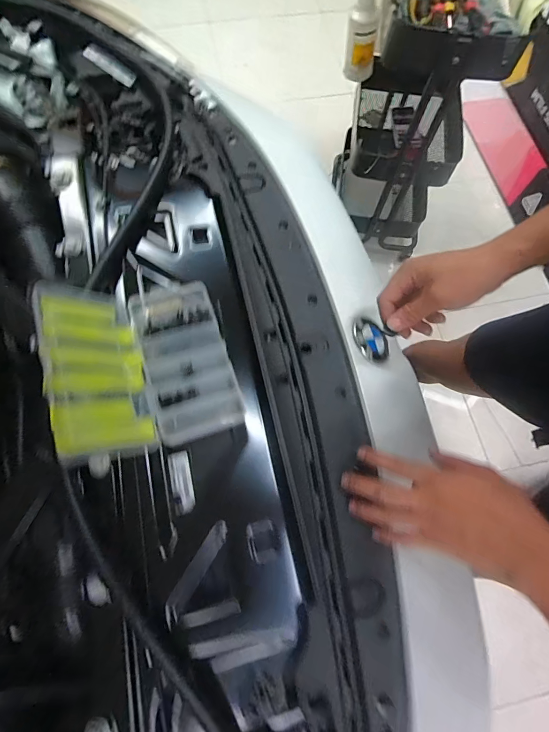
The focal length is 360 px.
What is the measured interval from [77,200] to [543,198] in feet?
5.14

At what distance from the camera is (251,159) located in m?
0.58

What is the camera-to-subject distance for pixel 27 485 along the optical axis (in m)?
0.43

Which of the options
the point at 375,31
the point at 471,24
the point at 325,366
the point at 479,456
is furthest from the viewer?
the point at 479,456

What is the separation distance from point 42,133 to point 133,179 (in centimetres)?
17.6

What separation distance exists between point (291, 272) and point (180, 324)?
0.17 m

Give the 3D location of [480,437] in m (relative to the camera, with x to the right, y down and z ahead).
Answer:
(0.717, 0.247, 1.234)

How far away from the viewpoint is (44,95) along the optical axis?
59.6 centimetres

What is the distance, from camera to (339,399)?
459 millimetres

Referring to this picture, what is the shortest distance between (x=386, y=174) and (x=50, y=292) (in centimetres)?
97.7

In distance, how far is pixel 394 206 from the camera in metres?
1.15

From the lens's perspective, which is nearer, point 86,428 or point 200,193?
point 86,428

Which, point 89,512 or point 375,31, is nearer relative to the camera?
point 89,512

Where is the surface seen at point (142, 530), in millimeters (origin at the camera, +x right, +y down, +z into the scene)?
(-150, 187, 403)

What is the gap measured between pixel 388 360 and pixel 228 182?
0.37 metres

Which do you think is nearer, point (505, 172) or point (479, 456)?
point (479, 456)

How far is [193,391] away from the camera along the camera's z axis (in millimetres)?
449

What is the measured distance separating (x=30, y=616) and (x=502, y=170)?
197.9cm

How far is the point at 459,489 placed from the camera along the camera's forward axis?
0.35 m

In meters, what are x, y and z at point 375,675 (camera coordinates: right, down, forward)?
(0.105, 0.322, 0.369)

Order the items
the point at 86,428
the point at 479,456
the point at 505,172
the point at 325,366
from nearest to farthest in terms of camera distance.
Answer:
the point at 86,428 → the point at 325,366 → the point at 479,456 → the point at 505,172

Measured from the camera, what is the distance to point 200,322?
0.47 meters

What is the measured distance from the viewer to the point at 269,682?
14.33 inches
